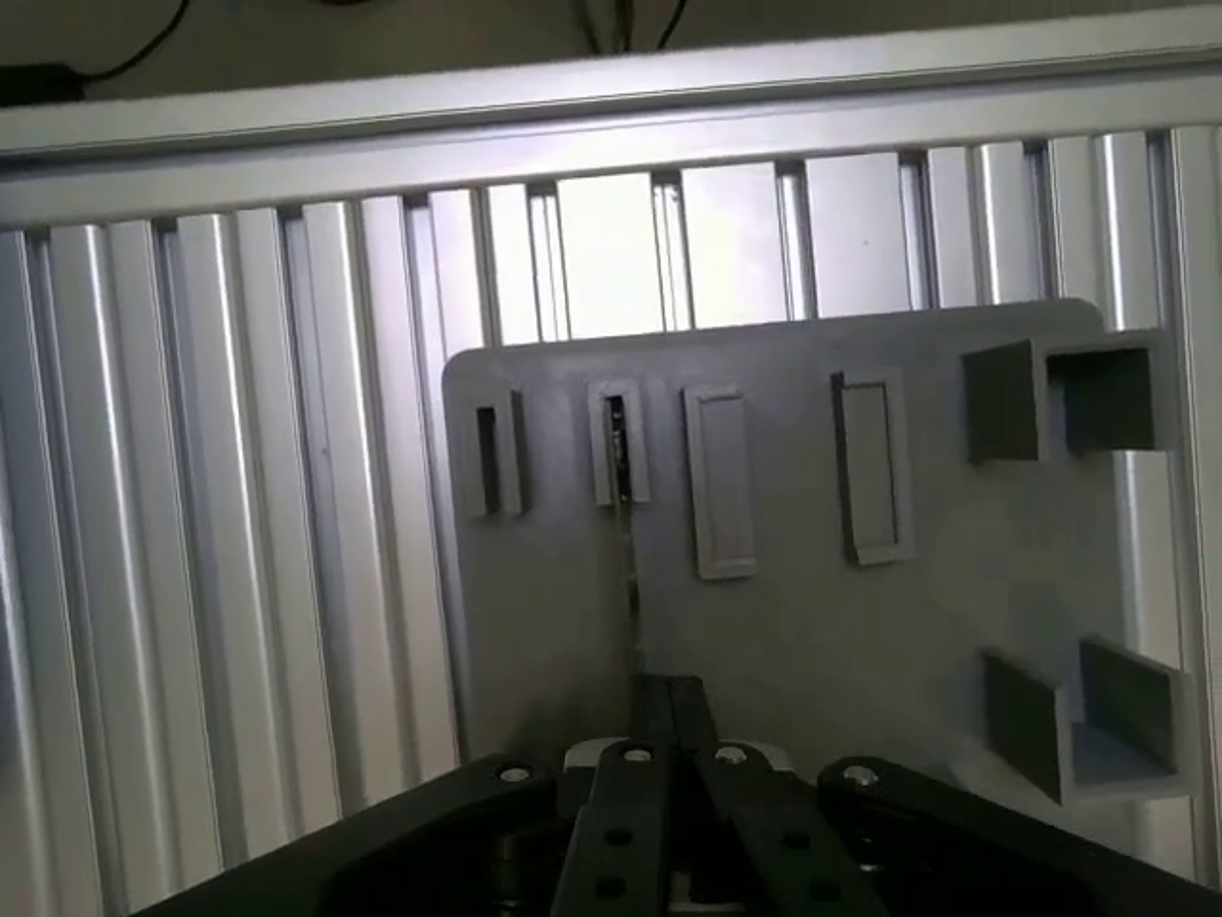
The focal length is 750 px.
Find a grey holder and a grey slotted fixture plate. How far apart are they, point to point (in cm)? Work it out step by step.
Grey holder: at (1121, 753), depth ≈ 21.5 cm
Grey slotted fixture plate: at (833, 564), depth ≈ 23.3 cm
Difference across the image ≈ 9.5 cm
Depth difference = 23.3 - 21.5 = 1.8 cm
Total distance = √(difference across the image² + depth difference²) = √(9.5² + 1.8²) = 9.7 cm
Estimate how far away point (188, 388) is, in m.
0.24
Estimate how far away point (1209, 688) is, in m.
0.24
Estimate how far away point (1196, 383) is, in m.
0.24
